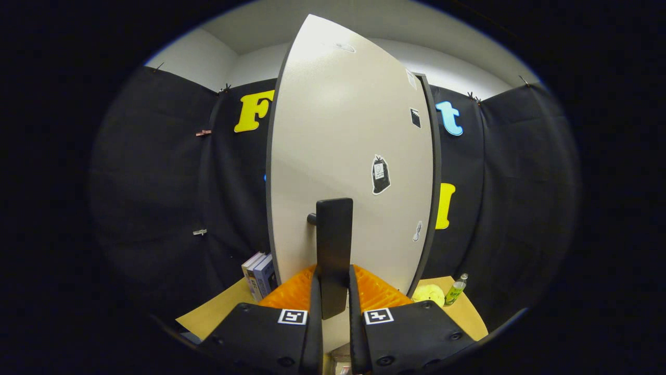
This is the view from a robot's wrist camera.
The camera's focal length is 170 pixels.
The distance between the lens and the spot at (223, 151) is 766 millimetres.
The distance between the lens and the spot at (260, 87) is 734 millimetres.
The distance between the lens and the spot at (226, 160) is 766 millimetres.
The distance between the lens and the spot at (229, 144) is 774 millimetres.
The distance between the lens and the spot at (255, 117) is 753 millimetres.
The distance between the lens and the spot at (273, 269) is 559 millimetres.
